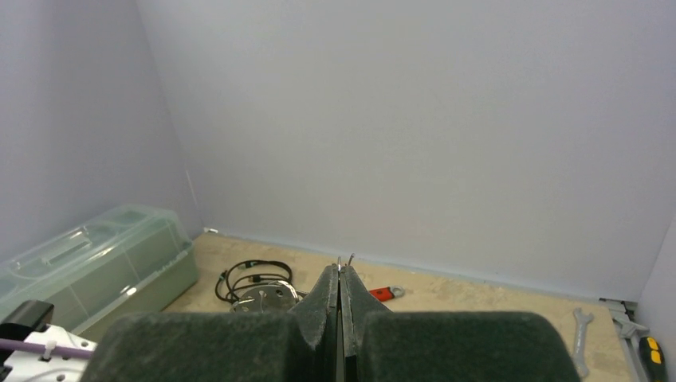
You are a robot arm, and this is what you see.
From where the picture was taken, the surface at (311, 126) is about 84 cm away.
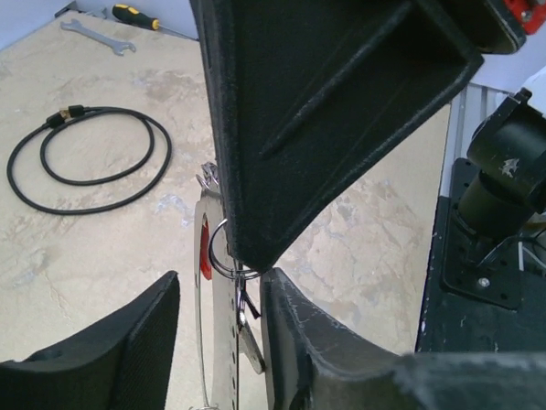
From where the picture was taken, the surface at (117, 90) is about 57 cm away.
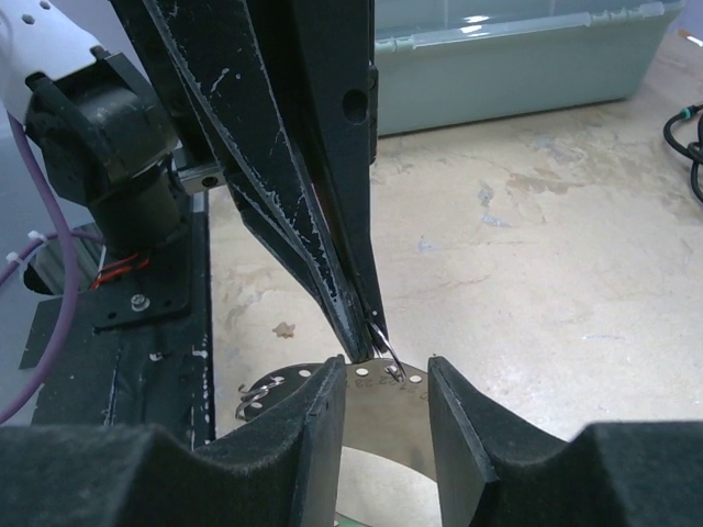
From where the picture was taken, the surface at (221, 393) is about 33 cm away.
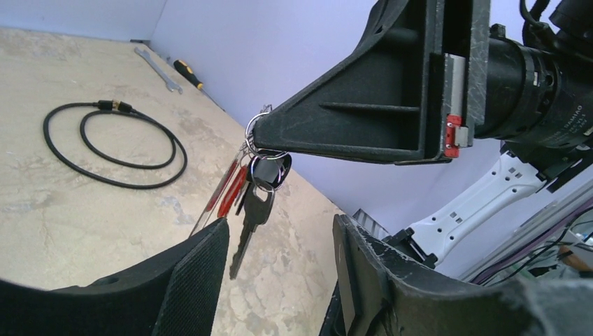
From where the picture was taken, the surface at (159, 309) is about 7 cm away.
